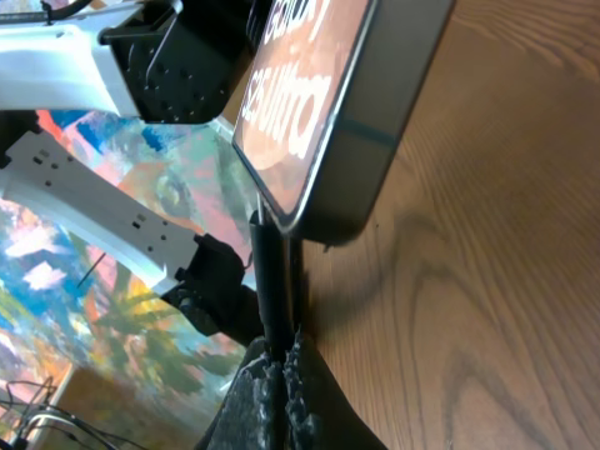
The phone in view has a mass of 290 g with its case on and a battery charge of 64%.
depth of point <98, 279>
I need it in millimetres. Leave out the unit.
1229
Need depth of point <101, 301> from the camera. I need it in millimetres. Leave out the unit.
1283
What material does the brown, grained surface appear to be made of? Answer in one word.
Wood
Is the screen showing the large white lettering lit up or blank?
Lit up
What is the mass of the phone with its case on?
The phone has a mass of 290 g with its case on.
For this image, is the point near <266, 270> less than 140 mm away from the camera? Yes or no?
yes
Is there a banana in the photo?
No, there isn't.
